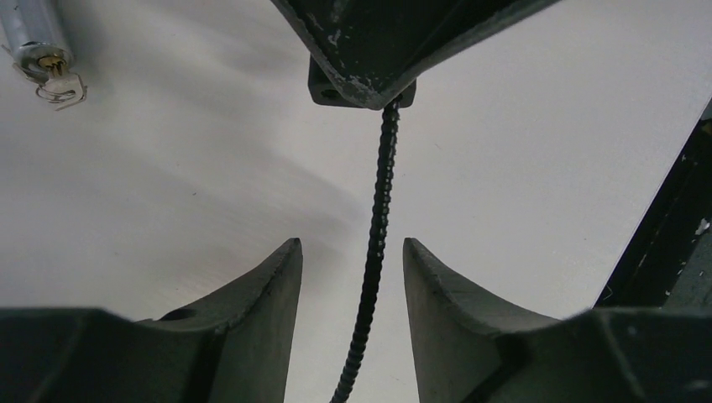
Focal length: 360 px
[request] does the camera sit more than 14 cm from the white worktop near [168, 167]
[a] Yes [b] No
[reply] [a]
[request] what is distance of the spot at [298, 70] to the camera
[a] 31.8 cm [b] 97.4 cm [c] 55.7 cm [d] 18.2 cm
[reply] [d]
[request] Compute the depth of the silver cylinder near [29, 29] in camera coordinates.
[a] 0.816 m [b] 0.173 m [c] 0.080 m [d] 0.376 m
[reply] [b]
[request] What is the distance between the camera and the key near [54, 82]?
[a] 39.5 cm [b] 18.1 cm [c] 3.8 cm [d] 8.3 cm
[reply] [b]
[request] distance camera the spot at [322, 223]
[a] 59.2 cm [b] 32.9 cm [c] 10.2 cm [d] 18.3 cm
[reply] [d]
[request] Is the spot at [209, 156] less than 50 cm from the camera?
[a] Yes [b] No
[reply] [a]
